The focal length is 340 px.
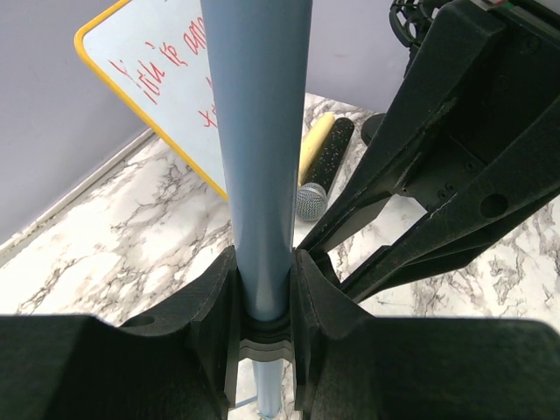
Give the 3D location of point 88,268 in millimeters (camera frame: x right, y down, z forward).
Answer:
(-252, 70, 441)

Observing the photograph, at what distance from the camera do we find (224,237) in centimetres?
47.8

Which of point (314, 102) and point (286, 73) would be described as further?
point (314, 102)

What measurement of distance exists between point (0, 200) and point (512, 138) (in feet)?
1.832

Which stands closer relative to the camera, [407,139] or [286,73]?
[286,73]

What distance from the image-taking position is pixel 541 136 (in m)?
0.106

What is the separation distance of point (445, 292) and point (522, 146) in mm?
365

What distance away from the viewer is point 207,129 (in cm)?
45.1

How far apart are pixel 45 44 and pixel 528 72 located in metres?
0.517

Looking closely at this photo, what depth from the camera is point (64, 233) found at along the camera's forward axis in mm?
477

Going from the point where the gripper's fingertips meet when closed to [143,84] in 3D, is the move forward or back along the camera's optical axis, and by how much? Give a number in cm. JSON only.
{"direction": "forward", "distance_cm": 23.4}

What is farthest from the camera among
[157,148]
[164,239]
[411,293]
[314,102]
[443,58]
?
[314,102]

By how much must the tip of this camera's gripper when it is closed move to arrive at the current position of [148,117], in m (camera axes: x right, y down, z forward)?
(-0.143, -0.126, 0.229)

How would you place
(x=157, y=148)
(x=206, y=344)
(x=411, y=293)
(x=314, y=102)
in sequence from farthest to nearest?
(x=314, y=102) → (x=157, y=148) → (x=411, y=293) → (x=206, y=344)

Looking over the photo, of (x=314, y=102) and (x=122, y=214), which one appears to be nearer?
(x=122, y=214)

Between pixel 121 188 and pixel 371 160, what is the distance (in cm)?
48.6

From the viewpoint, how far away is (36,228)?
18.98 inches

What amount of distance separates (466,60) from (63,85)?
51.9 cm

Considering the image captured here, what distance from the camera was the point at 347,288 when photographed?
150 mm

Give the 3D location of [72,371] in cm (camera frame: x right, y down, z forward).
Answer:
(-2.1, 1.6, 3.4)

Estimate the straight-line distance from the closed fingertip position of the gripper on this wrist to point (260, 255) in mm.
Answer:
48

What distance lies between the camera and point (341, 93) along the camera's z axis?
28.57 inches

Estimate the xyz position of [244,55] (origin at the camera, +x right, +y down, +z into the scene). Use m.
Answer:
(-0.007, -0.028, 0.060)

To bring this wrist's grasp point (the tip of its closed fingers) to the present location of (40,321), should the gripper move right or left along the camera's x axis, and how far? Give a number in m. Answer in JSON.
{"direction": "left", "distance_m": 0.017}

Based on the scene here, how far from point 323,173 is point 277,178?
0.453m

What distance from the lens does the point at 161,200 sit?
1.704ft

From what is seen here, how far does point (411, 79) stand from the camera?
0.129 meters
